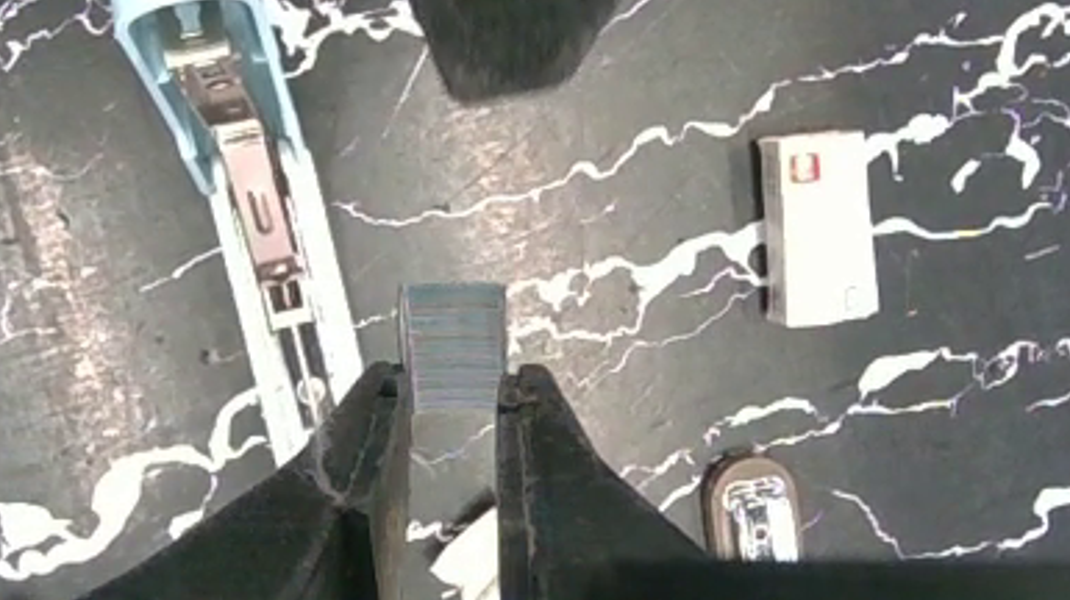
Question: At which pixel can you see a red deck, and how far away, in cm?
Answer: I don't see any red deck in this image.

